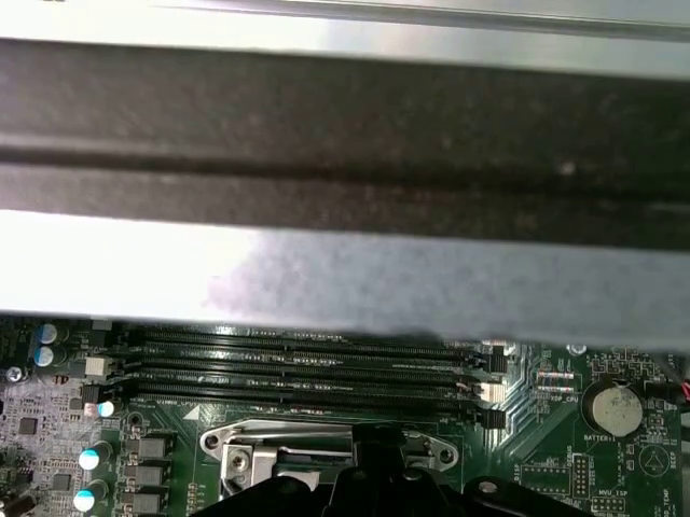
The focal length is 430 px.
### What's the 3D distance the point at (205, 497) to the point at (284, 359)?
The distance is about 6.3 cm.

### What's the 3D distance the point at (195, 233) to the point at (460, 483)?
The distance is about 17.6 cm.

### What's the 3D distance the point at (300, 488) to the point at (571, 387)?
The distance is about 13.3 cm.

